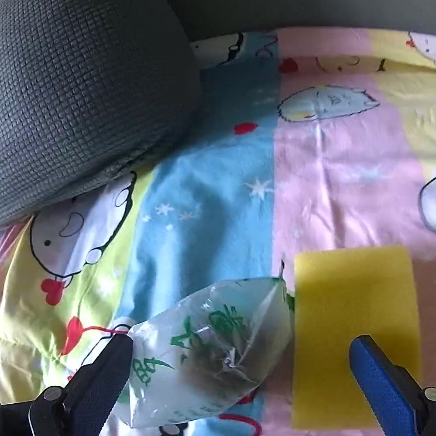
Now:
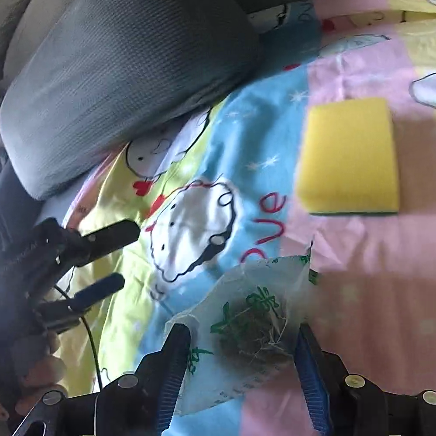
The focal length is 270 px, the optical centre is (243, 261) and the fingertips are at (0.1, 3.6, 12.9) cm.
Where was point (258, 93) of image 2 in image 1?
[201, 175]
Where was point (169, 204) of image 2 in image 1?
[91, 351]
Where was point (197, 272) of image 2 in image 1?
out of view
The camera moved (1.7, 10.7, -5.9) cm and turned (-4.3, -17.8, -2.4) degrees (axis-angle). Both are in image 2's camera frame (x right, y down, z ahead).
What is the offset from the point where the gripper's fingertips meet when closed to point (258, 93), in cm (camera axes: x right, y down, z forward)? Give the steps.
Match in image 1: (201, 175)
Lens distortion: too large to triangulate
Depth ≈ 26.7 cm
Right of the camera ≈ 1.7 cm
Down from the camera ≈ -19.5 cm
Offset = (right, down, depth) − fingertips = (1.7, -19.5, 26.7) − (0.1, 3.6, 12.9) = (1.6, -23.1, 13.8) cm
Between the fingers? no
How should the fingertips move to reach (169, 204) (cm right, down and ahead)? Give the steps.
Match in image 1: (91, 351)
Lens distortion: too large to triangulate
Depth ≈ 25.8 cm
Right of the camera ≈ -7.3 cm
Down from the camera ≈ -5.7 cm
Offset = (right, down, depth) − fingertips = (-7.3, -5.7, 25.8) − (0.1, 3.6, 12.9) = (-7.4, -9.3, 12.9) cm
Between the fingers? no
